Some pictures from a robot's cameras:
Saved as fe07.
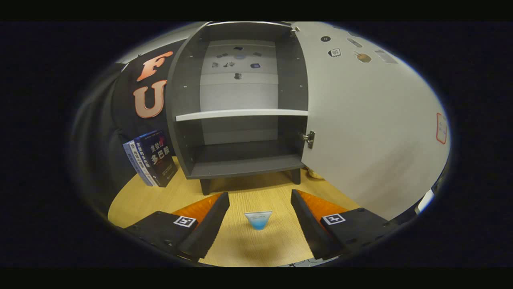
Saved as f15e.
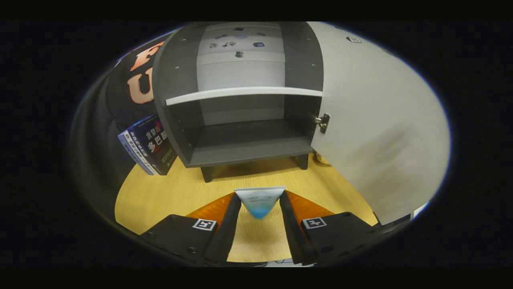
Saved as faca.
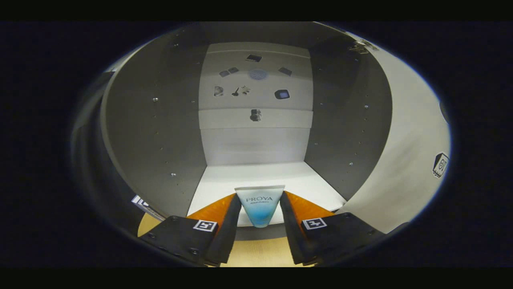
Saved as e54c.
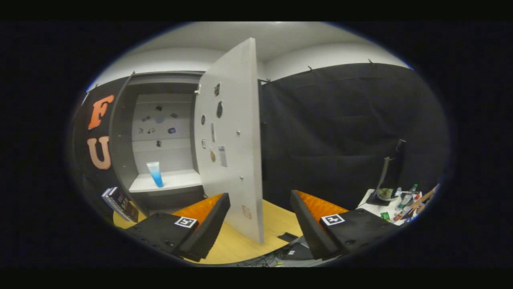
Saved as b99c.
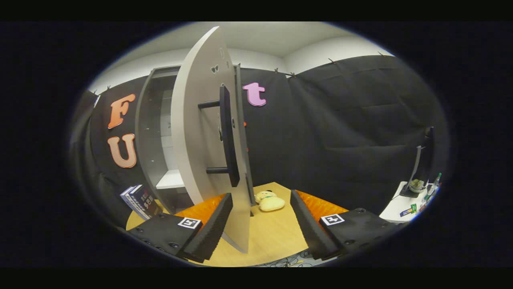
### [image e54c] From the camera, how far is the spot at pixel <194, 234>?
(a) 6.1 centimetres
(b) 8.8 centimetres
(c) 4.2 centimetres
a

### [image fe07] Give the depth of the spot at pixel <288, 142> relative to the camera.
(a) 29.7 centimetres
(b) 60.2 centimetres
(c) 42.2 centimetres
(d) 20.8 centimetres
b

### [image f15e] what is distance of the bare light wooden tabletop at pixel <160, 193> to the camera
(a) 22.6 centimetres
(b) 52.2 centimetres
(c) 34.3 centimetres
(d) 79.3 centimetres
c

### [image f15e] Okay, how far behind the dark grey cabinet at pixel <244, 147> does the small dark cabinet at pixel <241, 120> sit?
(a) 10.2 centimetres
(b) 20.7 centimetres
b

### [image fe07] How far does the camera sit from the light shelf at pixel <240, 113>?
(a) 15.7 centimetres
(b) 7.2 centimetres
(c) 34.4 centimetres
c

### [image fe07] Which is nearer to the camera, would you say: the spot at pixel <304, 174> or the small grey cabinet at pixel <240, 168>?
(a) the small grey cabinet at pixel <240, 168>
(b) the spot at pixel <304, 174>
a

